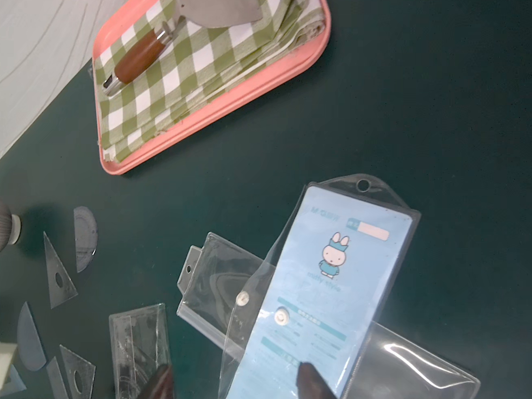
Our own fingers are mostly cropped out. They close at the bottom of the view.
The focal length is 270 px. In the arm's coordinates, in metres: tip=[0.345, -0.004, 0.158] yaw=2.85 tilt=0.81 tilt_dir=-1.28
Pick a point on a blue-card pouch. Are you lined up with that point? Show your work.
Blue-card pouch: pixel (316, 308)
Spot straight below the gripper: (321, 326)
Offset right in the image ≈ -0.003 m
Offset up in the image ≈ 0.013 m
Image right, in the arm's axes = (cos(yaw), sin(yaw)) = (cos(2.85), sin(2.85)) = (-0.958, 0.287)
Image up, in the arm's axes = (-sin(yaw), cos(yaw)) = (-0.287, -0.958)
Move = offset right × image right + offset up × image up = -0.003 × (-0.958, 0.287) + 0.013 × (-0.287, -0.958) = (-0.001, -0.013) m
Target = tip + move = (0.345, -0.004) + (-0.001, -0.013) = (0.344, -0.017) m
Distance to move = √((-0.001)² + (-0.013)²) = 0.013 m
Lined up (within 0.02 m)? 0.013 < 0.02, so yes
